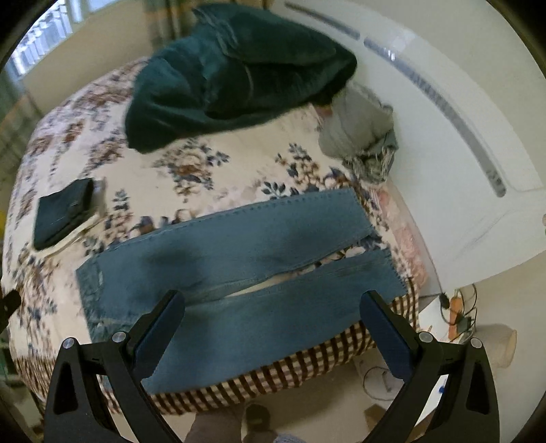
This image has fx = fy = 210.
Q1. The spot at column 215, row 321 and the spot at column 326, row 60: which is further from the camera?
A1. the spot at column 326, row 60

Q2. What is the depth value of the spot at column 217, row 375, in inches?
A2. 11.6 in

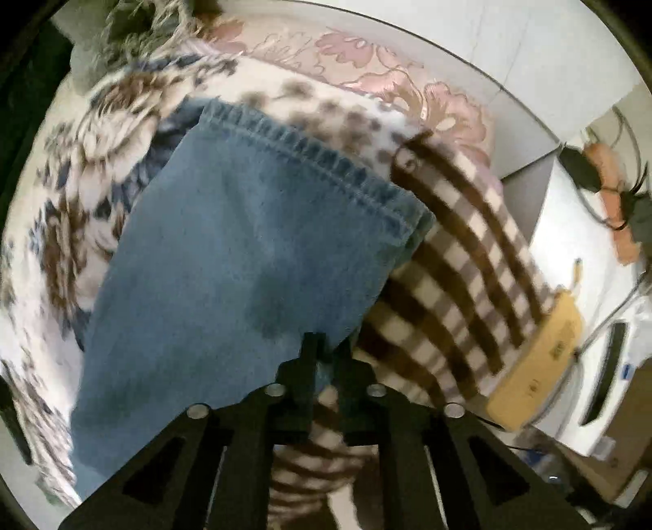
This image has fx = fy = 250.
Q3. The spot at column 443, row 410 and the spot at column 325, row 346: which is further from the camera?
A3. the spot at column 325, row 346

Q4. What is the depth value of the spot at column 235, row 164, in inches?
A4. 4.7 in

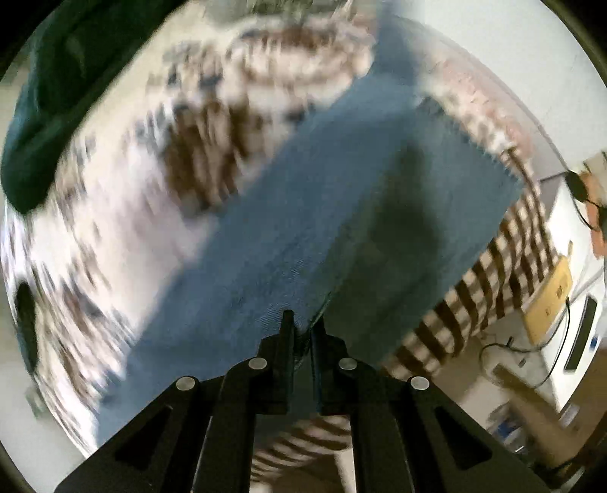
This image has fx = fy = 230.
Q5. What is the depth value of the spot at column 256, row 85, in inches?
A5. 9.3 in

